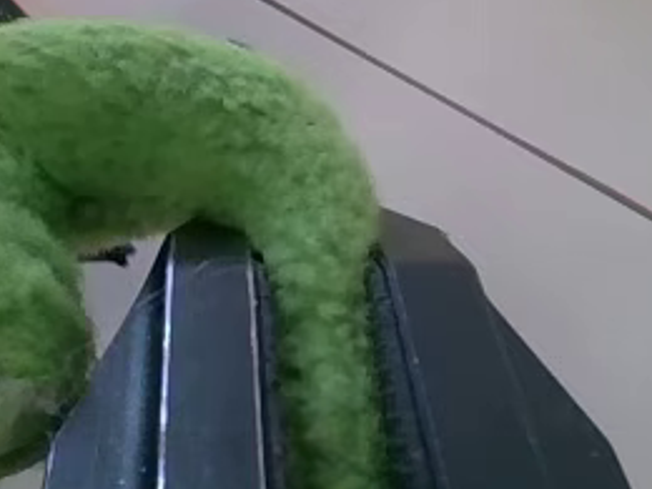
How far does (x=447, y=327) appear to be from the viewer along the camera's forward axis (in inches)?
2.77

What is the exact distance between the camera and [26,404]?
69 mm

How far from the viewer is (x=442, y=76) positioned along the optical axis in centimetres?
25.5

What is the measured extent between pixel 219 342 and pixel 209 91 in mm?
25

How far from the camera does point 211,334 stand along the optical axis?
7.0 centimetres

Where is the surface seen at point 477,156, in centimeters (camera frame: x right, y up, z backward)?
(3.5, 2.1, -23.8)

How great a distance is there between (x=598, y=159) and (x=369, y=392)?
188 millimetres

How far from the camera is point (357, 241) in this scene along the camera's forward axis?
3.11 inches

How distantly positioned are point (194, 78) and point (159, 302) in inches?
0.81

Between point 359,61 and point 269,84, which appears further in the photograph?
point 359,61

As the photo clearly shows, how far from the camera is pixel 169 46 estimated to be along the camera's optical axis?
8.6 centimetres

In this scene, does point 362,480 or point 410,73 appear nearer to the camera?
point 362,480

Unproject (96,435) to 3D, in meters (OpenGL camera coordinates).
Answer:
(-0.015, -0.013, -0.065)

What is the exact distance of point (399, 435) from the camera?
66 millimetres

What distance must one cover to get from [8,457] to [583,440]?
1.54 inches

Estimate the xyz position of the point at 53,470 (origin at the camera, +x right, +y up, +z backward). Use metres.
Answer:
(-0.018, -0.015, -0.064)

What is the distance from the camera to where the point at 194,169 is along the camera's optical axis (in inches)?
3.28

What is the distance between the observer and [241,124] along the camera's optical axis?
83mm

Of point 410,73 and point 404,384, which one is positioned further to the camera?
point 410,73

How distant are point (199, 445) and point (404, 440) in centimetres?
1.3

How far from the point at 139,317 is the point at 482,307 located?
26 millimetres
